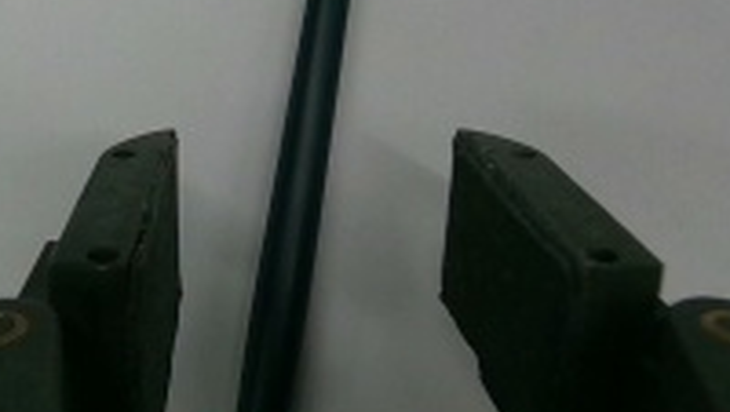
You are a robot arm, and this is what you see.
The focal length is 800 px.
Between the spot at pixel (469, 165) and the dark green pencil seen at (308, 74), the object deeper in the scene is the dark green pencil seen at (308, 74).
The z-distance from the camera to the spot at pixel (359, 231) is 12.2 centimetres.
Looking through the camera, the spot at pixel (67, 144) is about 11.7 centimetres away.
